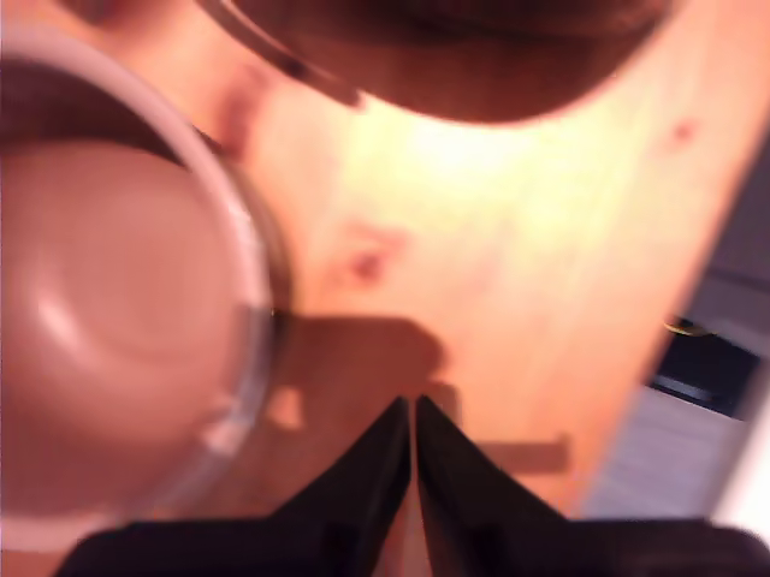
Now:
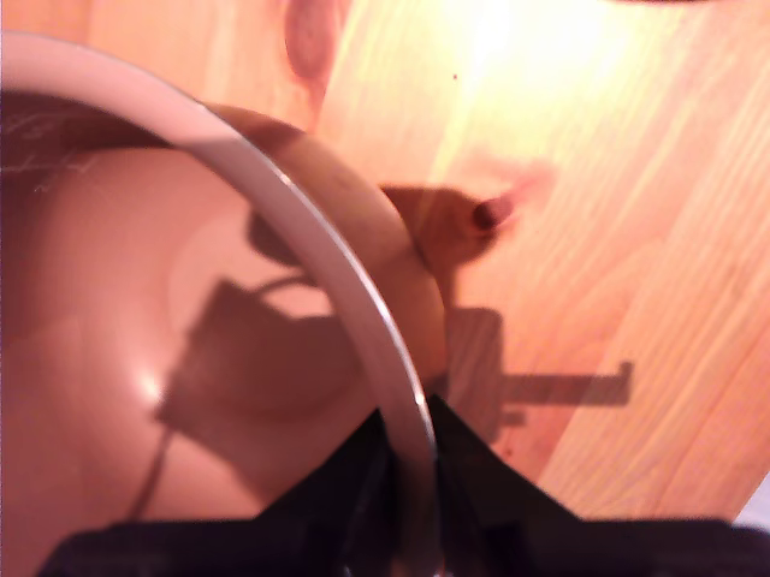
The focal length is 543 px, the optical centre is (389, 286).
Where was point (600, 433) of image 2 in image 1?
hidden
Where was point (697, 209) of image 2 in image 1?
[513, 270]
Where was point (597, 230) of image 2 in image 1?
[443, 282]
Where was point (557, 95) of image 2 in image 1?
[412, 183]
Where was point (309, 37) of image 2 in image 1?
[234, 130]
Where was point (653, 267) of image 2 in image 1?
[485, 313]
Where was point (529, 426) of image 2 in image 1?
hidden
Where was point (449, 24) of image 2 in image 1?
[335, 129]
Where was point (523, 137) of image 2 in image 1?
[388, 211]
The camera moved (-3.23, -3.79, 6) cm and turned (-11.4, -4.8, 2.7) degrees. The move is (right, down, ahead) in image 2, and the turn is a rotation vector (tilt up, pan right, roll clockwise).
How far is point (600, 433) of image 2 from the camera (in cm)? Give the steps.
In image 1: hidden, so can't triangulate
Estimated depth ≈ 24.6 cm
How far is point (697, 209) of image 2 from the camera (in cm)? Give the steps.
In image 1: (513, 270)
Lens distortion: small
With the camera's turn undone = (513, 270) rotated by (11.4, 4.8, -2.7) degrees = (563, 151)
Disparity in x = 563 − 697 = -134 px
Pixels from centre = 563 − 389 = 174 px
Depth = (focal length × move right − pixels from centre × move ahead) ÷ disparity = (543 × (-3.23) − 174 × 6) ÷ (-134) = (-1753.89 − 1044) ÷ (-134) = -2797.89 ÷ (-134) = 20.9 cm
